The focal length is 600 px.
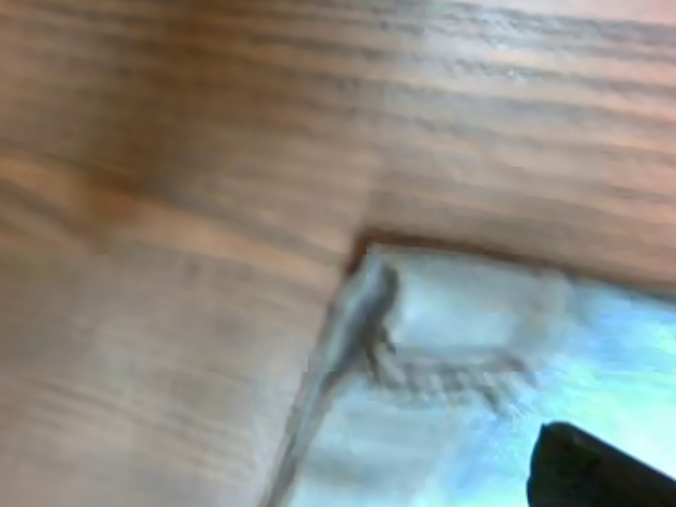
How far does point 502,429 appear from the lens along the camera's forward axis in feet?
0.484

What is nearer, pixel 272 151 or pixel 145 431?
pixel 272 151

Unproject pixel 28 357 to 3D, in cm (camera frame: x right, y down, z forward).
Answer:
(-7.4, 2.5, 13.4)

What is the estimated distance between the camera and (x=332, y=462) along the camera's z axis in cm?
14.8

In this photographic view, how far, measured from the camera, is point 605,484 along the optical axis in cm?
8.3

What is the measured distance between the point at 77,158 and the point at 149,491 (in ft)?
0.286

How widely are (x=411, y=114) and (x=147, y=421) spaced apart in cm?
9.4

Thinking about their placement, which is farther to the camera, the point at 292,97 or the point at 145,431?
the point at 145,431

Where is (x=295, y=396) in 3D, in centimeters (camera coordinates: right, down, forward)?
(-1.0, 3.4, 14.1)

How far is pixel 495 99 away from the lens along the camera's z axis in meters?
0.120

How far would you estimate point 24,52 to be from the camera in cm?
11.0

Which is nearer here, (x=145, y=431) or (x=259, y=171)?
(x=259, y=171)

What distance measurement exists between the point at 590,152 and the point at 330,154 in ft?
0.169

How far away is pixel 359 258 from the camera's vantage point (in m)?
0.130

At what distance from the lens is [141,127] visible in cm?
11.7

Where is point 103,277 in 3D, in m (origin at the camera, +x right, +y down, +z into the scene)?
(-0.053, 0.005, 0.128)

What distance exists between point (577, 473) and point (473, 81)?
7.1 centimetres

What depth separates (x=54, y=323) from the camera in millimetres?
131

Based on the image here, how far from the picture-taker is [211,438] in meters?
0.144

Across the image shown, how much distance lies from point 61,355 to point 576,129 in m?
0.122

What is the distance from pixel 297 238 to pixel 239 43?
42mm
